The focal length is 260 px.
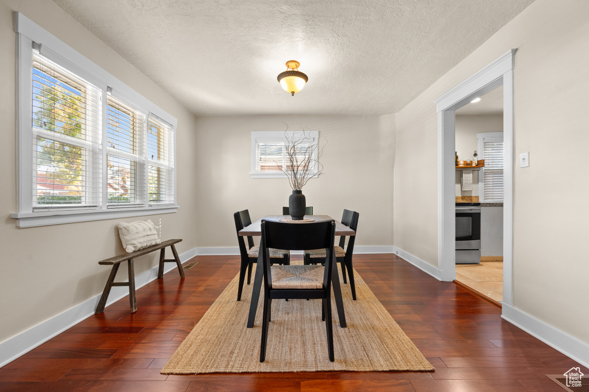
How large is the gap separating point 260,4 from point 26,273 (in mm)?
2557

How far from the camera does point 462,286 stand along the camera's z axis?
3031mm

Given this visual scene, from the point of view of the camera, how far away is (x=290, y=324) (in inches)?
83.0

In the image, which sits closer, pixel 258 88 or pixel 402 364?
pixel 402 364

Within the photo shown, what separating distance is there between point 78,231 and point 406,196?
14.1 ft

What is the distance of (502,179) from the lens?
491 cm

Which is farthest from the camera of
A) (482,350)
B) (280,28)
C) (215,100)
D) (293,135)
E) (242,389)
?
(293,135)

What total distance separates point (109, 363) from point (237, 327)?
828 millimetres

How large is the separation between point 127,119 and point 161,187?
41.0 inches

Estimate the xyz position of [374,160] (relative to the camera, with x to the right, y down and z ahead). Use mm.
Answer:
(1493, -653, 4844)

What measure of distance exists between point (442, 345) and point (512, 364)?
0.38 m

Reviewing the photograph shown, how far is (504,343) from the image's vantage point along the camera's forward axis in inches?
72.5

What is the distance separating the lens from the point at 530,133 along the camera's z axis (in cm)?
203

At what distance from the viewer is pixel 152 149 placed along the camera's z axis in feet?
11.3

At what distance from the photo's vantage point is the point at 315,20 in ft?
7.14

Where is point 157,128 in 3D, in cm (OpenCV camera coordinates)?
(-188, -93, 359)

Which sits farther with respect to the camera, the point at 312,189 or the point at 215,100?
the point at 312,189

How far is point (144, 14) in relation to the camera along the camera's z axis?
212cm

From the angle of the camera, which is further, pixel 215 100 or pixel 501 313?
pixel 215 100

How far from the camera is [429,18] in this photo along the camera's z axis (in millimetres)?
2156

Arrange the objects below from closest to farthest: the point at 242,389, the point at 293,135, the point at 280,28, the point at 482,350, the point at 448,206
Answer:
the point at 242,389 < the point at 482,350 < the point at 280,28 < the point at 448,206 < the point at 293,135

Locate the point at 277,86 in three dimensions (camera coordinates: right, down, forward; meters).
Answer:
(-0.23, -1.47, 3.49)

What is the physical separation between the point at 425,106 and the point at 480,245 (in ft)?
7.79
